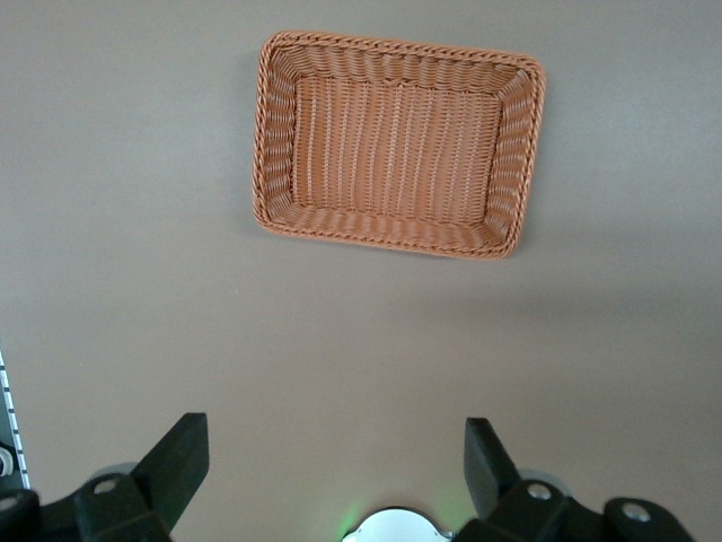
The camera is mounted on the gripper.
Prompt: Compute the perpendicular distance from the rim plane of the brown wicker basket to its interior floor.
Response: About 5.7 centimetres.

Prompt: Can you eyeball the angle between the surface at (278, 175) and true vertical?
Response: About 23°.

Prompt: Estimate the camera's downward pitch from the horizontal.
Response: About 77°.

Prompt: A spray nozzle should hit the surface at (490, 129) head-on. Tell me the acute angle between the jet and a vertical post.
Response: About 3°.

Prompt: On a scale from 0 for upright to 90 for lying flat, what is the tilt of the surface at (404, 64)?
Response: About 24°.

